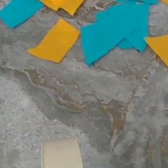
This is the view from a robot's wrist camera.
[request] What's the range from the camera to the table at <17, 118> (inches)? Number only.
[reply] 12.5
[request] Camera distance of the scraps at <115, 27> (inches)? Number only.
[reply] 13.6
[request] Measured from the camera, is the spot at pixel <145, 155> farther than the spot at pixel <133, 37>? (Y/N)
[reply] N.
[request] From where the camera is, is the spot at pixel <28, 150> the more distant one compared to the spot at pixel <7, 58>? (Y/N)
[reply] N.
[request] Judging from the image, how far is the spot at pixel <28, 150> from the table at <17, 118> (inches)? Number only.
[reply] 1.5
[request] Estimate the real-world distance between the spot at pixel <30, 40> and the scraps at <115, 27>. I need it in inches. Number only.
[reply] 3.8
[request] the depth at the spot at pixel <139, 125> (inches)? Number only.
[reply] 11.3
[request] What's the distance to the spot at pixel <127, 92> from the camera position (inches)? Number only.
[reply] 12.0
